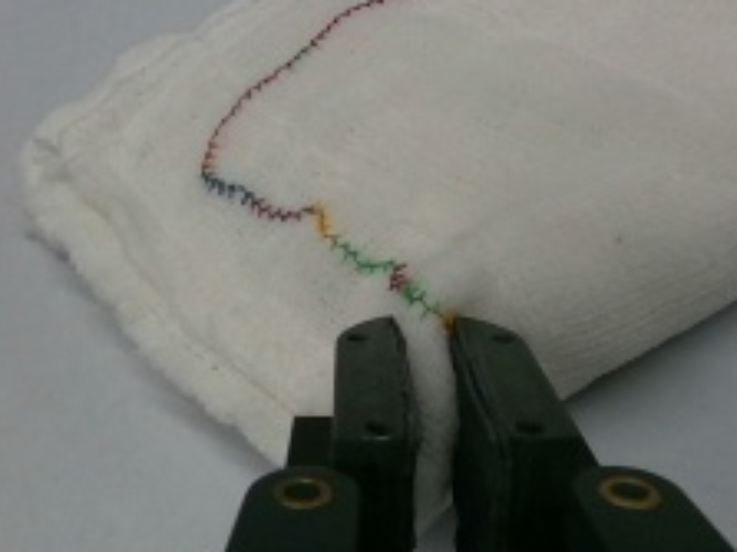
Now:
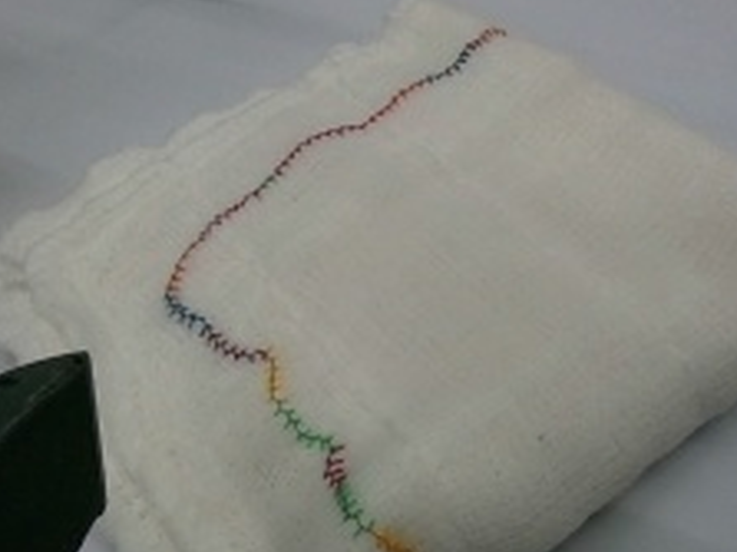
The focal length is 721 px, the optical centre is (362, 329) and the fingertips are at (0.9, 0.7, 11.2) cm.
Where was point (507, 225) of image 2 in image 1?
[583, 72]
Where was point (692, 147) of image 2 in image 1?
out of view
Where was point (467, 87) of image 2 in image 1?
out of view
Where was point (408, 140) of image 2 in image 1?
[457, 0]
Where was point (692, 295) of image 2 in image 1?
out of view
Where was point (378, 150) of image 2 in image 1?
[424, 12]
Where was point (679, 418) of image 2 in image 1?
out of view
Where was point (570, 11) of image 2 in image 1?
out of view
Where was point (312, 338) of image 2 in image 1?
[362, 187]
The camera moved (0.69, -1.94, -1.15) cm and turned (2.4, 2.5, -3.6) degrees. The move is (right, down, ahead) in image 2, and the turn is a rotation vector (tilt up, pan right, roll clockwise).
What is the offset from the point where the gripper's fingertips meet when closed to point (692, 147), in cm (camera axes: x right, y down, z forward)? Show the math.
Match in image 1: out of view, so can't triangulate
Estimated depth: about 14.5 cm
Right of the camera = (x - centre x) * depth / focal length = (692 - 362) * 14.5 / 721 = 6.6 cm
Down from the camera = (y - centre y) * depth / focal length = (147 - 329) * 14.5 / 721 = -3.7 cm
From the fingertips = (right, down, depth) - fingertips = (6.6, -3.7, 14.5) - (0.9, 0.7, 11.2) = (5.7, -4.4, 3.3) cm
Is that point where the fingertips would close? no
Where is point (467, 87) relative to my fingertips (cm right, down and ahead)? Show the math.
Match in image 1: out of view, so can't triangulate
Estimated depth: about 16.9 cm
Right of the camera = (x - centre x) * depth / focal length = (467 - 362) * 16.9 / 721 = 2.5 cm
Down from the camera = (y - centre y) * depth / focal length = (87 - 329) * 16.9 / 721 = -5.7 cm
From the fingertips = (right, down, depth) - fingertips = (2.5, -5.7, 16.9) - (0.9, 0.7, 11.2) = (1.6, -6.4, 5.7) cm
Is that point where the fingertips would close? no
